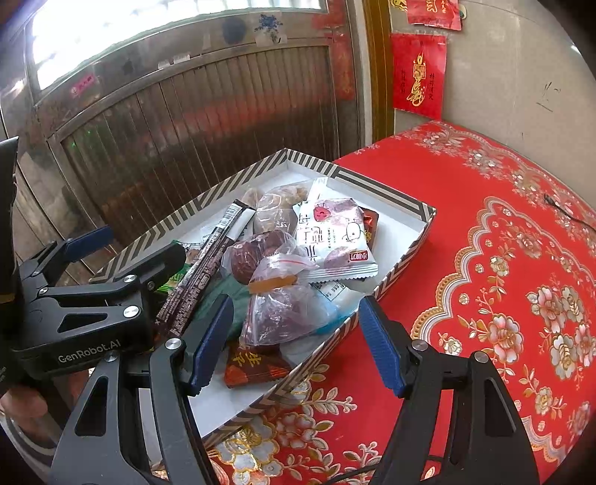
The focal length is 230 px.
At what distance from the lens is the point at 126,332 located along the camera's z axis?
0.212 feet

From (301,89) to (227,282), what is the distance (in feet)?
1.563

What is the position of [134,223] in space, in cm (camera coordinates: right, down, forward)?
(-31.3, -4.1, 36.5)

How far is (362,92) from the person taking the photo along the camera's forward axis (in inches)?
21.30

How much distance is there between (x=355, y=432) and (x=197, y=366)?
12.1 centimetres

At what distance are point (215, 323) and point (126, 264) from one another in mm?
220

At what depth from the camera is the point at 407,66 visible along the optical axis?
1.484ft

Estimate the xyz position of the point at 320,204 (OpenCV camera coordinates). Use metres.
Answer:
(0.021, -0.033, 0.185)

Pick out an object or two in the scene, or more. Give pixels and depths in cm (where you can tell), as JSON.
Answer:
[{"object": "red flowered tablecloth", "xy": [503, 261]}, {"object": "striped-rim white box", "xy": [415, 246], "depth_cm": 17.3}, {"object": "white-purple pack", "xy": [335, 235], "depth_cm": 16.8}]

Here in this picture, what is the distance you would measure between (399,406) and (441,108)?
65.3cm

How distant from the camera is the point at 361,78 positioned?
51.0 cm

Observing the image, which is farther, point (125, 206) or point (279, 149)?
point (279, 149)

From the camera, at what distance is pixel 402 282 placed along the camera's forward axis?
0.606 ft

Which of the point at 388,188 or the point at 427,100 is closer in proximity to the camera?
the point at 388,188

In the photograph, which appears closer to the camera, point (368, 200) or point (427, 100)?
point (368, 200)

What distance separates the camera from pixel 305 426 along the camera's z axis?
119 mm

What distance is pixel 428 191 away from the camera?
26.3cm

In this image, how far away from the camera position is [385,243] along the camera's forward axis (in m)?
0.214
